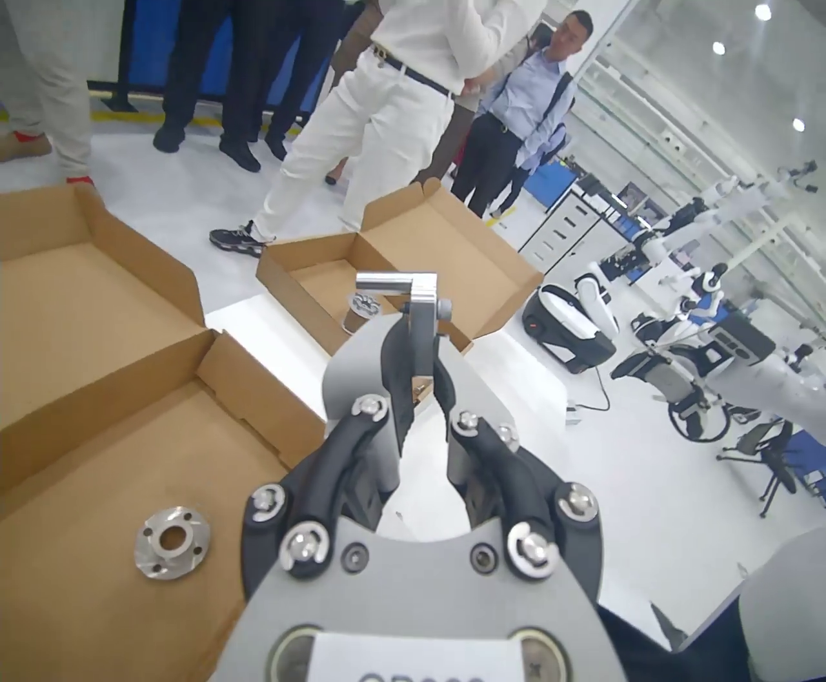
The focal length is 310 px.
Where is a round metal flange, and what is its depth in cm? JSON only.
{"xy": [173, 540], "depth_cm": 24.4}
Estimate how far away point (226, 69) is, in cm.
170.4
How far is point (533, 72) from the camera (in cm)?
158.2
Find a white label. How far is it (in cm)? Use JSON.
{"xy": [339, 657], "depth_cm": 4.7}
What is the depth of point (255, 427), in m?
0.345
